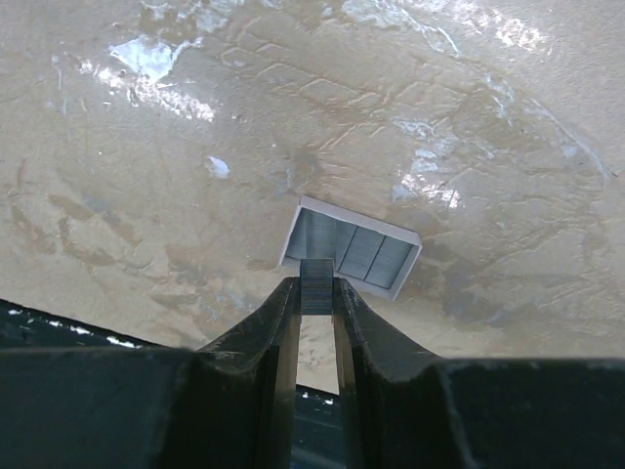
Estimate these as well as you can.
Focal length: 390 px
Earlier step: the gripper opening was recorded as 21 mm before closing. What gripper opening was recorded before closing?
21 mm

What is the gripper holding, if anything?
a small grey block-like piece

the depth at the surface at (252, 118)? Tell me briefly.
15.1 cm or so.

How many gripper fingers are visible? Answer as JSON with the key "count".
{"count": 2}

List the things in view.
black gripper, small grey piece, shallow open box, shiny brownish surface

